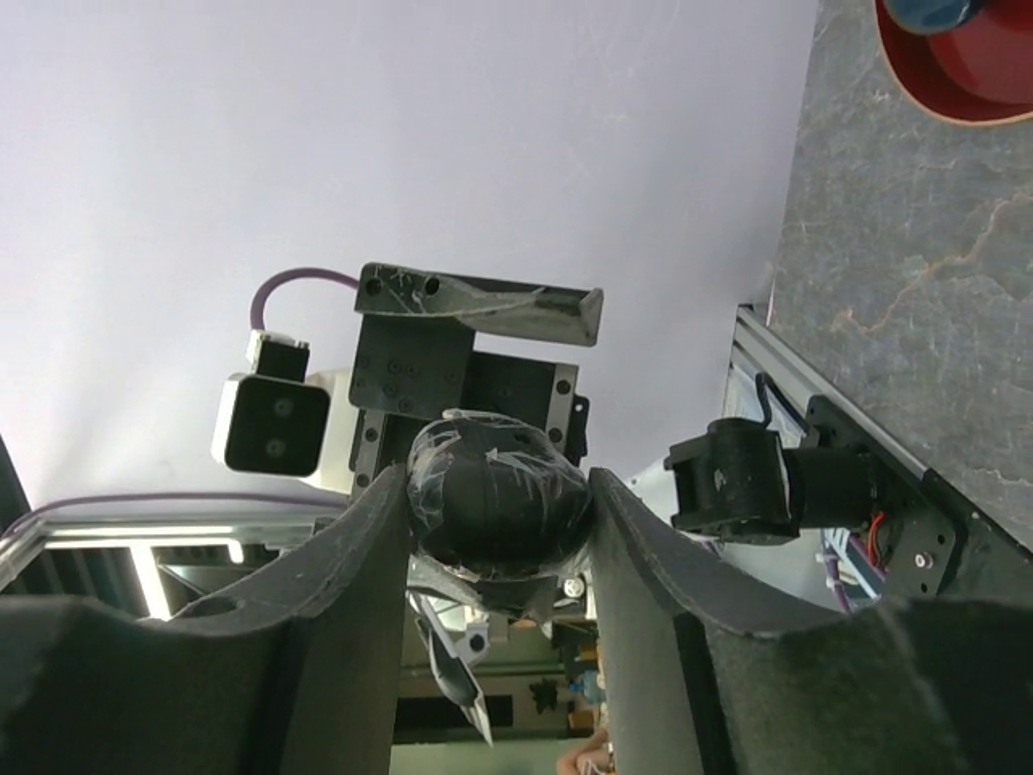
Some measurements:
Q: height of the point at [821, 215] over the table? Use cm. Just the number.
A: 0.0
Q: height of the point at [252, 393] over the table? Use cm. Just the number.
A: 39.5
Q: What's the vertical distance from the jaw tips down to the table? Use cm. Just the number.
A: 29.1
